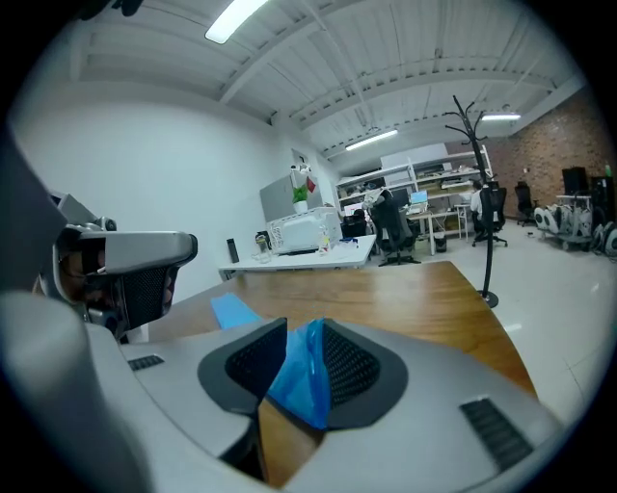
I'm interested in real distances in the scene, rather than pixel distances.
What is the direct line distance between the point at [252, 207] and the point at [410, 203]? Answer: ~2.74 m
is the point at [410, 203] closer than 1 m to the camera Answer: Nope
If I'm looking through this camera, how far away is the point at [355, 116]? Answer: ~2.22 m
Which is the more faraway one, the point at [278, 269] or the point at [366, 190]? Answer: The point at [366, 190]
Estimate the camera's range to the point at [428, 281]. Answer: ~0.28 m
